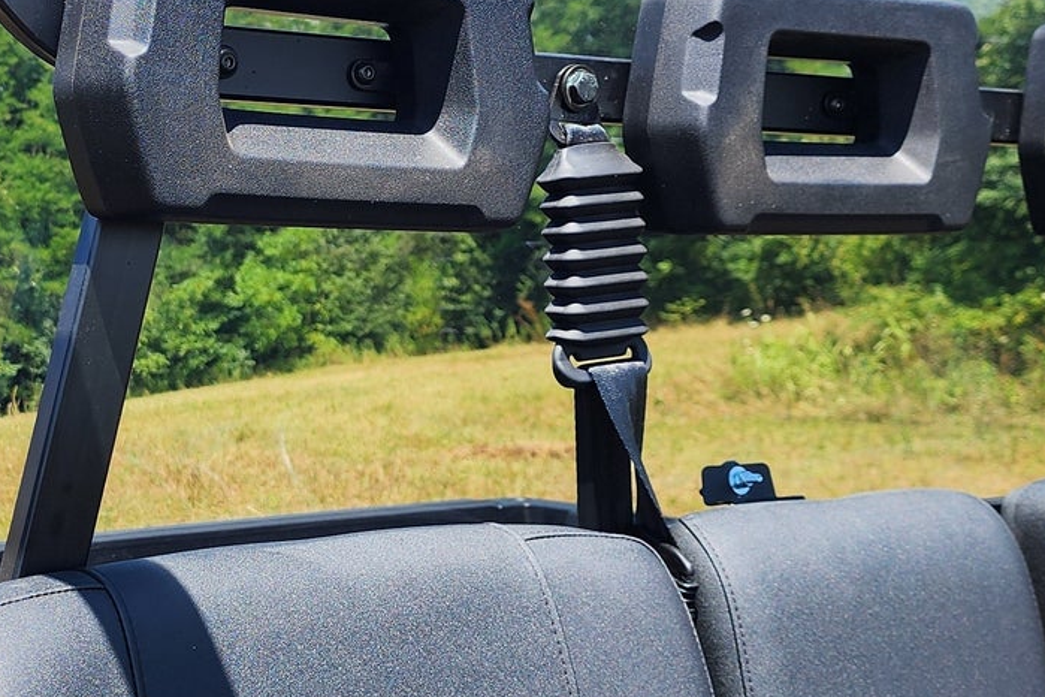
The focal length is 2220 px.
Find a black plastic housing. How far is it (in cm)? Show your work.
Position in the image: (295, 151)
Edge pixels: (62, 47), (538, 103)
Apparent size = √((538 − 62)² + (103 − 47)²) = 479 px
Real size ≈ 30.1 cm
Depth = focal length × real size ÷ apparent size = 2220 × 30.1 ÷ 479 = 139.5 cm
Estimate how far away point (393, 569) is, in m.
1.41
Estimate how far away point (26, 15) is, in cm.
133.7
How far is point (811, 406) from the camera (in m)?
2.08
